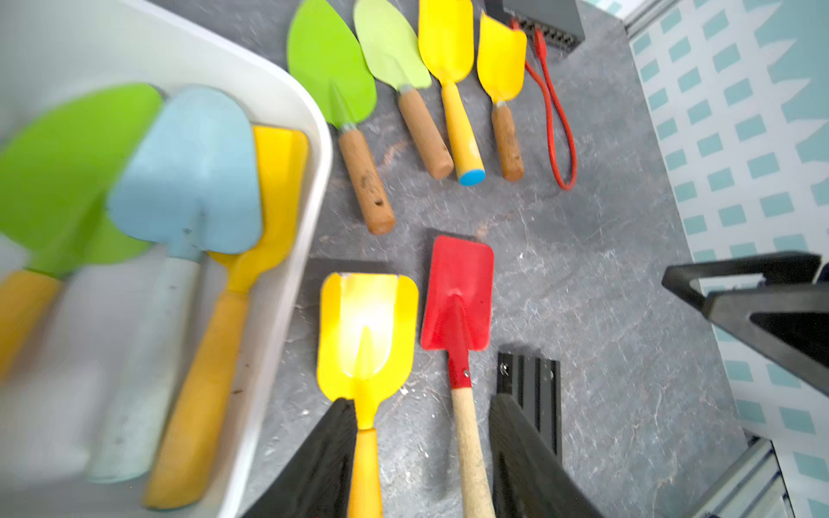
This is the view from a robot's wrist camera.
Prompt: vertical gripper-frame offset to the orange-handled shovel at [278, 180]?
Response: Up 4.0cm.

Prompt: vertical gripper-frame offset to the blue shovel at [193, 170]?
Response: Up 4.9cm.

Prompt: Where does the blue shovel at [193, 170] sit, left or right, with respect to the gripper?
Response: Left.

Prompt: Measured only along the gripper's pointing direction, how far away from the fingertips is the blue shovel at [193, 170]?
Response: 11.5cm.

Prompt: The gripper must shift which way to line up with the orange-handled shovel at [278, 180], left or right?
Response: Left.

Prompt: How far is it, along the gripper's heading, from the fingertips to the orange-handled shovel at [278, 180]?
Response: 13.0cm.

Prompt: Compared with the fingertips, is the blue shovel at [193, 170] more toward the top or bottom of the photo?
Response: Top.

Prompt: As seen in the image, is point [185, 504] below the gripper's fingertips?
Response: Yes.

